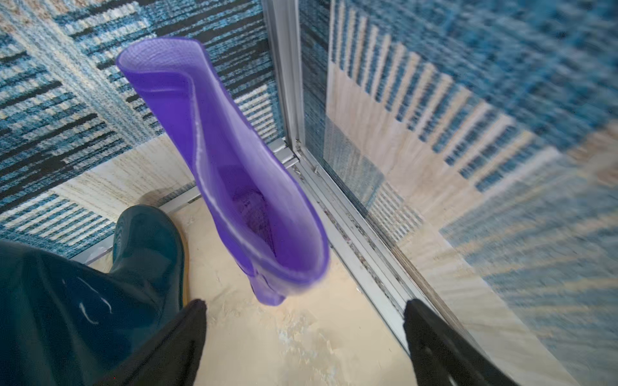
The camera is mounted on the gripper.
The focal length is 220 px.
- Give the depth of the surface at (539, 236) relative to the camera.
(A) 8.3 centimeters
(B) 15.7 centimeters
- (B) 15.7 centimeters
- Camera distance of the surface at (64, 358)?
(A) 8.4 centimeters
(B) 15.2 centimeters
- (B) 15.2 centimeters
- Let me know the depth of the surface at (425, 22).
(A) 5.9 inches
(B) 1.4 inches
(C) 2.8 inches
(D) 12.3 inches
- (A) 5.9 inches
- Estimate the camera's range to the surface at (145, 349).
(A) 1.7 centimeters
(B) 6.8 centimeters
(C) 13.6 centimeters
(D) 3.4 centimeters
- (B) 6.8 centimeters
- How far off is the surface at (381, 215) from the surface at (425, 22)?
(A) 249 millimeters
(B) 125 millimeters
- (A) 249 millimeters
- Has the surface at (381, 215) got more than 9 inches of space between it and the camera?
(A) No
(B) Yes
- (B) Yes
